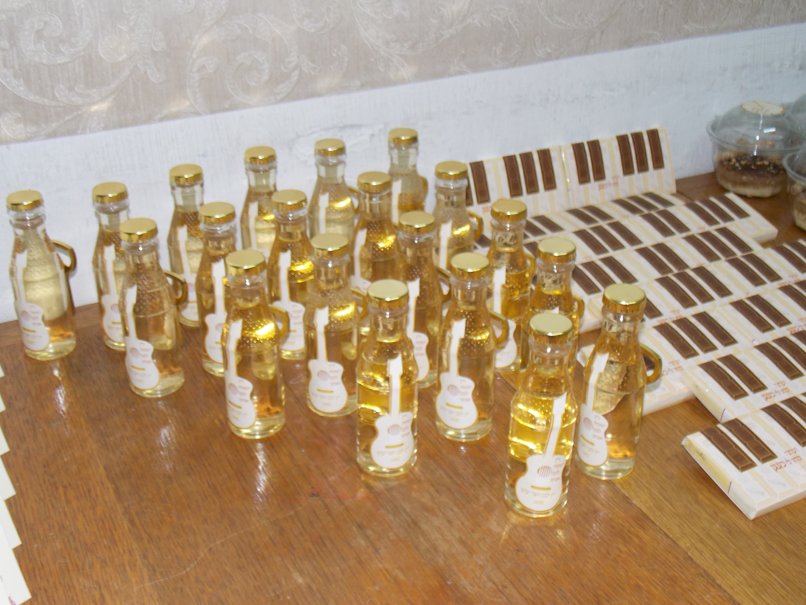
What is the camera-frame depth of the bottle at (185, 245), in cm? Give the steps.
Opposite edges: (186, 164), (185, 324)
Actual span across the line of sight ≈ 14.3 cm
Apparent span = sqrt((186 - 185)^2 + (324 - 164)^2) = 160 px
Focal length ≈ 950 px
Distance from the camera = focal length * actual span / apparent span = 950 * 14.3 / 160 = 84.9 cm
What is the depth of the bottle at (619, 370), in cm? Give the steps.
Opposite edges: (641, 288), (595, 477)
Actual span across the line of sight ≈ 13.6 cm
Apparent span = sqrt((641 - 595)^2 + (477 - 288)^2) = 195 px
Distance from the camera = focal length * actual span / apparent span = 950 * 13.6 / 195 = 66.3 cm
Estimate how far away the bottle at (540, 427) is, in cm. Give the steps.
Opposite edges: (549, 312), (534, 516)
Actual span across the line of sight ≈ 13.7 cm
Apparent span = sqrt((549 - 534)^2 + (516 - 312)^2) = 205 px
Distance from the camera = focal length * actual span / apparent span = 950 * 13.7 / 205 = 63.5 cm
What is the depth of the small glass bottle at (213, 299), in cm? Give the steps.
Opposite edges: (218, 201), (211, 374)
Actual span across the line of sight ≈ 14.1 cm
Apparent span = sqrt((218 - 211)^2 + (374 - 201)^2) = 173 px
Distance from the camera = focal length * actual span / apparent span = 950 * 14.1 / 173 = 77.4 cm
